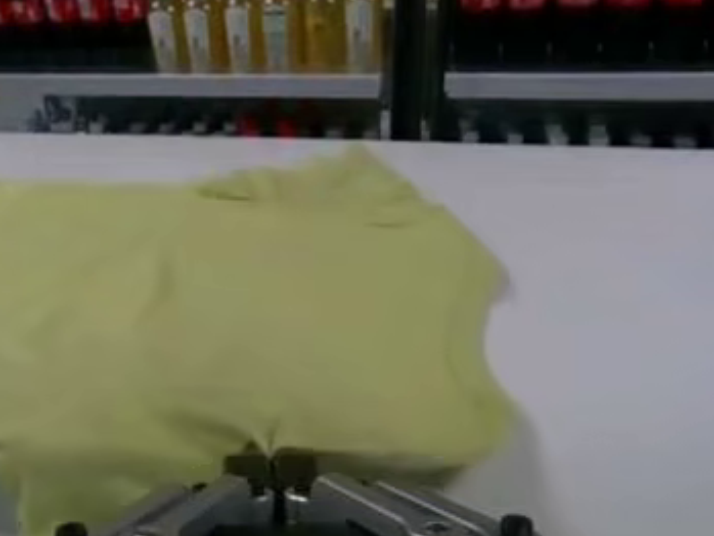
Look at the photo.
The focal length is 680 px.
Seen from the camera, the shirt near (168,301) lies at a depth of 47 centimeters.
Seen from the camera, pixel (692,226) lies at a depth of 57 centimeters.
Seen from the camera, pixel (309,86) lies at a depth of 122 centimeters.
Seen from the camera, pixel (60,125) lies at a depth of 144 centimeters.
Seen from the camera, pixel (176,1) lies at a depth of 122 centimeters.
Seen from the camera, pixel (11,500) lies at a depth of 32 centimeters.
